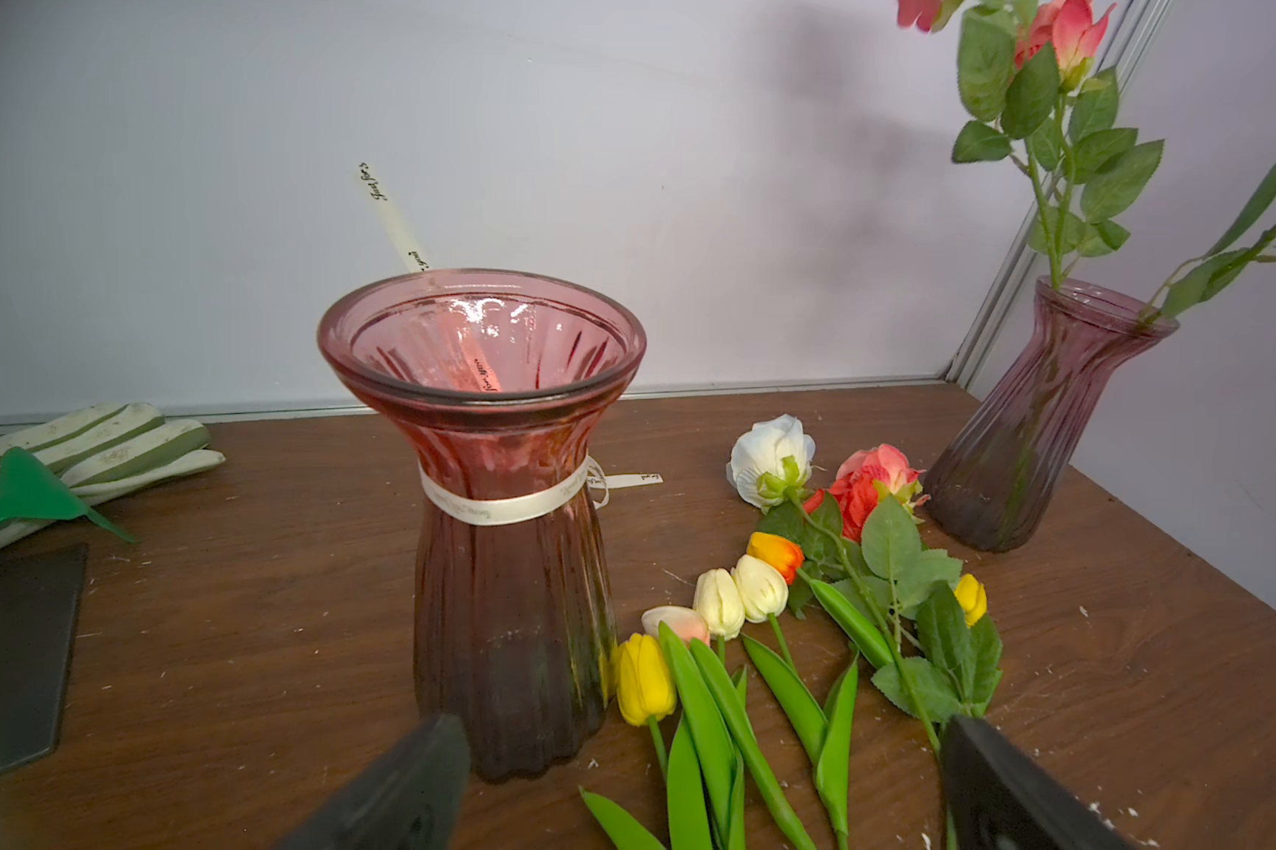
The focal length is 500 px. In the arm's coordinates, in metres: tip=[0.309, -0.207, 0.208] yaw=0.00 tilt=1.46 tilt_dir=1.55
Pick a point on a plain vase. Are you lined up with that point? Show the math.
Plain vase: pixel (491, 358)
Spot straight below the gripper: below the image
Offset right in the image ≈ -0.081 m
Offset up in the image ≈ 0.126 m
Image right, in the arm's axes = (cos(yaw), sin(yaw)) = (cos(0.00), sin(0.00)) = (1.000, 0.000)
Image up, in the arm's axes = (-sin(yaw), cos(yaw)) = (0.000, 1.000)
Move = offset right × image right + offset up × image up = -0.081 × (1.000, 0.000) + 0.126 × (0.000, 1.000) = (-0.081, 0.126) m
Goal = tip + move = (0.309, -0.207) + (-0.081, 0.126) = (0.228, -0.081) m
Distance to move = √((-0.081)² + 0.126²) = 0.150 m
Lined up (within 0.02 m)? 0.150 ≥ 0.02, so no
